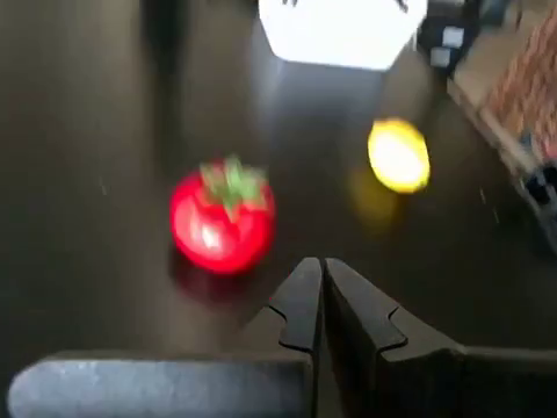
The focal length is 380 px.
Is the surface at <287, 204> in excess of 60 centimeters from the lens? Answer yes or no.
Answer:
no
Distance from the surface at <537, 321> to the surface at <36, 297>, in centimeters?
Answer:
approx. 37.4 centimeters
Give the depth of the surface at <323, 250> relative to the camera. Measure in centimeters.
Answer:
approx. 29.9 centimeters
What's the as-the-crow-flies distance from the surface at <323, 250> to the surface at <102, 346>, in centimeters?
Answer:
approx. 16.6 centimeters
